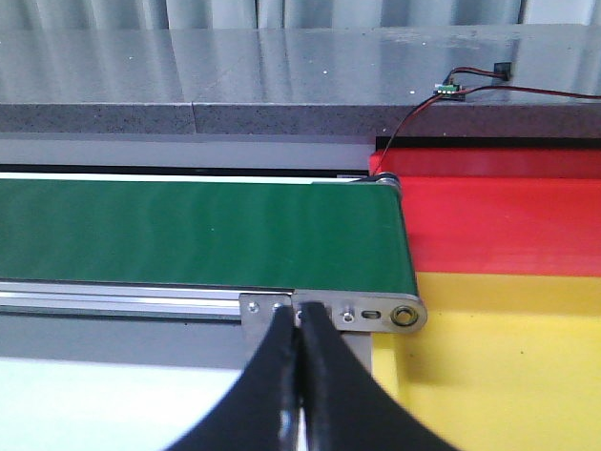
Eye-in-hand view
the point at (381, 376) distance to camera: 0.29 m
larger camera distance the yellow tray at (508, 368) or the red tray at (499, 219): The red tray
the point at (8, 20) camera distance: 1.14 m
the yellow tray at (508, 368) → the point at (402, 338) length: 0.07 m
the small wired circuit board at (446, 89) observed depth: 0.54 m
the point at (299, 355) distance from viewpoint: 0.09 m
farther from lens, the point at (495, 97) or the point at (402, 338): The point at (495, 97)
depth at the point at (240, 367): 0.33 m
